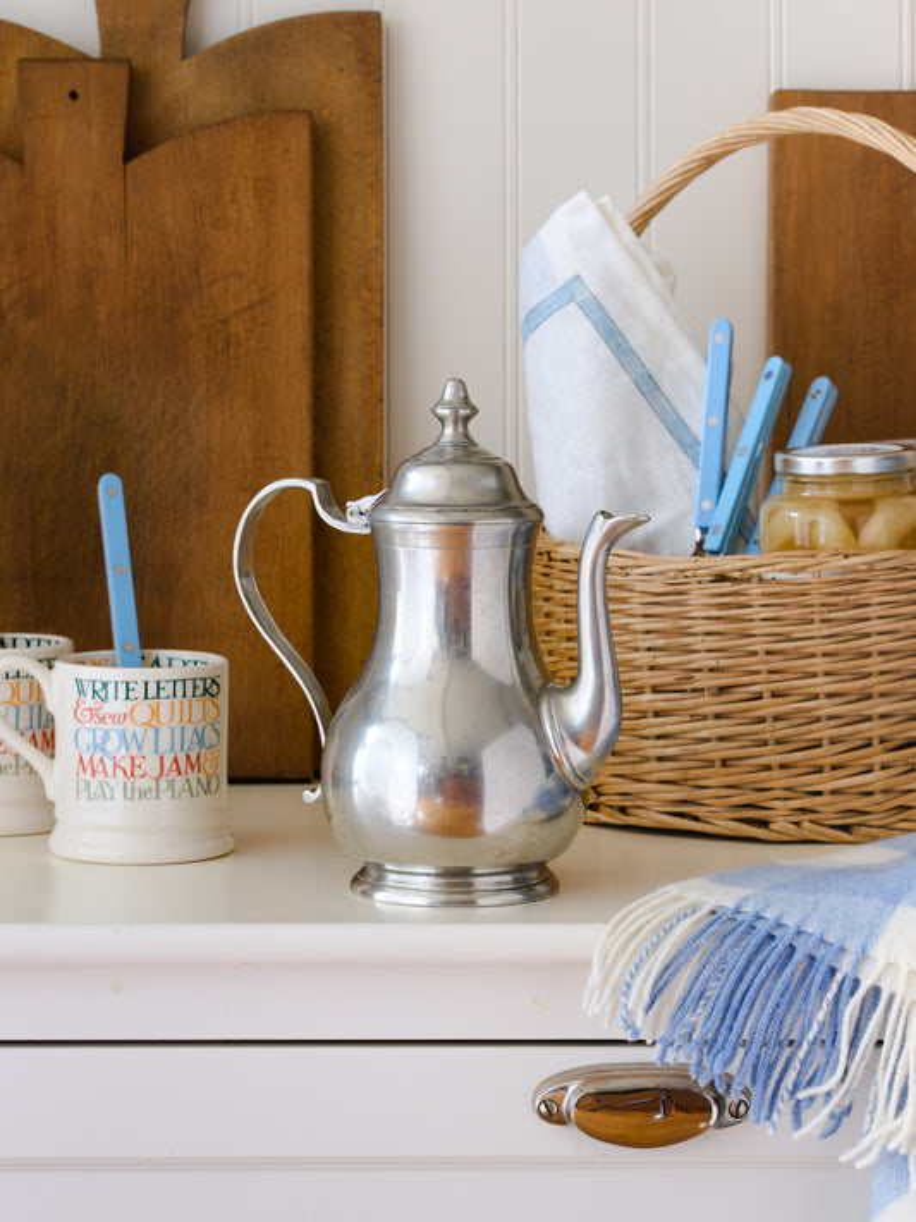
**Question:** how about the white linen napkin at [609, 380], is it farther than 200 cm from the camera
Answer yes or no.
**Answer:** No.

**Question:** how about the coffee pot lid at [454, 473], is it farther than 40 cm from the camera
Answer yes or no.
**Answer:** Yes.

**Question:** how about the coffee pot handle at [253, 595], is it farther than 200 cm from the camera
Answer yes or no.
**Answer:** No.

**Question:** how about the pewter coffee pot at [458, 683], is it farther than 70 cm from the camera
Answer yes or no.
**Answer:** Yes.

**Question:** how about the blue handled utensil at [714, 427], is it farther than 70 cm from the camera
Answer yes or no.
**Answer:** Yes.

